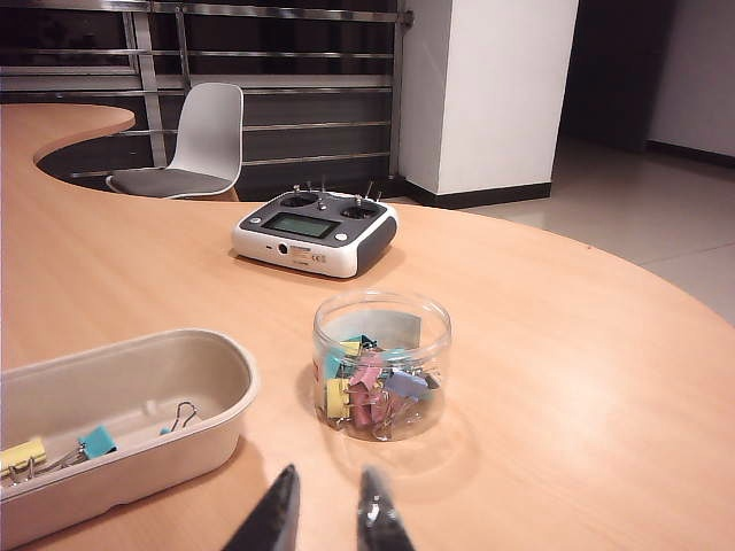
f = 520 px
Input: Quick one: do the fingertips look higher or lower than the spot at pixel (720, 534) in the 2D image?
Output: Higher
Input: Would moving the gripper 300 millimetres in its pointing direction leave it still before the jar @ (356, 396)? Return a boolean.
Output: False
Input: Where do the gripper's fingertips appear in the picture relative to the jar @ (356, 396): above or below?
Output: Below
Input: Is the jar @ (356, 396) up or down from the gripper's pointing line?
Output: Down
